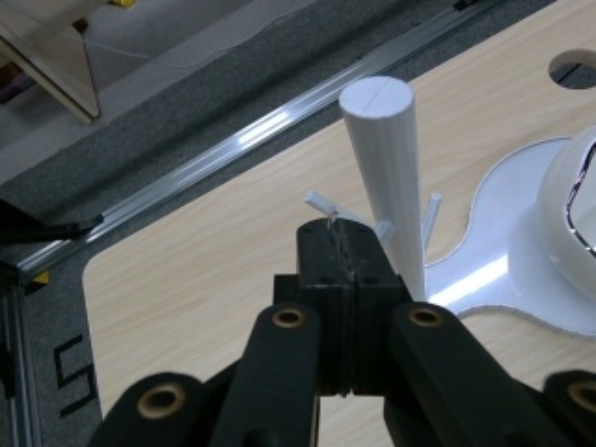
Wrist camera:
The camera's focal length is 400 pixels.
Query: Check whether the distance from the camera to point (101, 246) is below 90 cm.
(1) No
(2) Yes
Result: 1
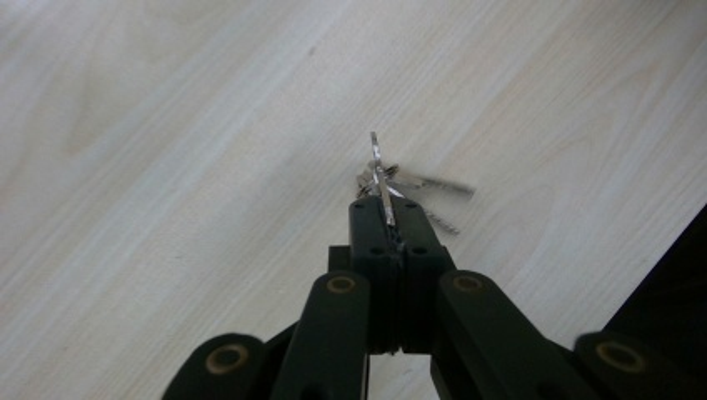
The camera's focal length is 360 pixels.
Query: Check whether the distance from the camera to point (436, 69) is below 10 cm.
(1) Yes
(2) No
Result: 2
